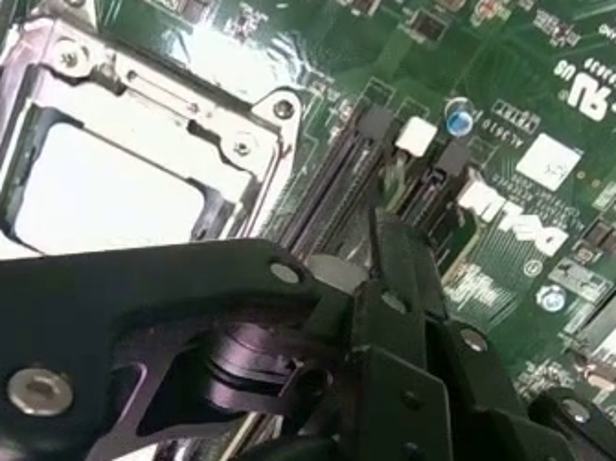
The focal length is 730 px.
lens-to-spot at <199, 184> distance ... 19.4 centimetres
viewer distance to the spot at <107, 408> ... 7.6 centimetres
the spot at <45, 63> observed depth ... 18.3 centimetres
depth of the spot at <238, 412> ... 11.1 centimetres
